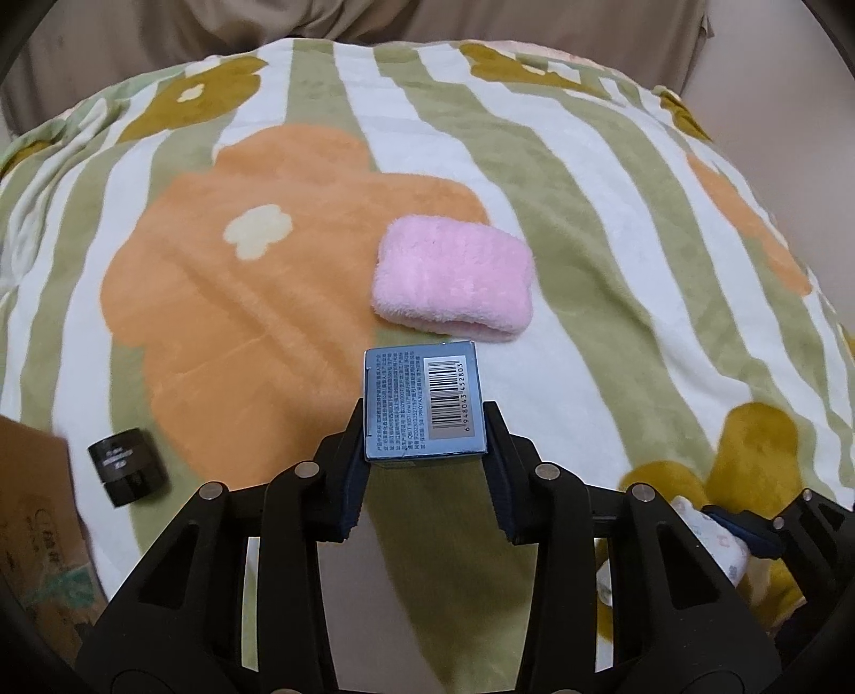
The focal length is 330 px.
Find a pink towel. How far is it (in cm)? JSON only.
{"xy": [447, 275], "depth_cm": 14.7}
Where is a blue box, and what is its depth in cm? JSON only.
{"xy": [422, 391], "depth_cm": 10.0}
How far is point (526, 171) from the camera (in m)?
0.22
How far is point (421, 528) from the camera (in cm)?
12.1
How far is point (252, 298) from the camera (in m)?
0.15
